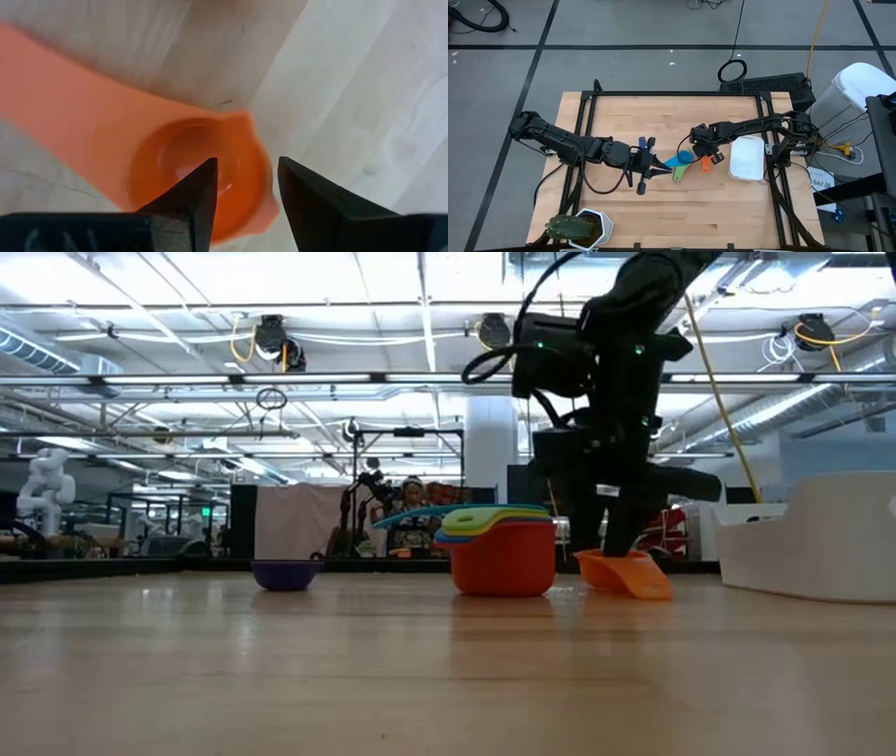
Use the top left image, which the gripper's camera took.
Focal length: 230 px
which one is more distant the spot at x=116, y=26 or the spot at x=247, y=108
The spot at x=247, y=108.

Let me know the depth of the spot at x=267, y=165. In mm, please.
Around 120 millimeters.

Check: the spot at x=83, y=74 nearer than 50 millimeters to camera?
No.

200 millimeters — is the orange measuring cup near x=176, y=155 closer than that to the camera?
Yes.

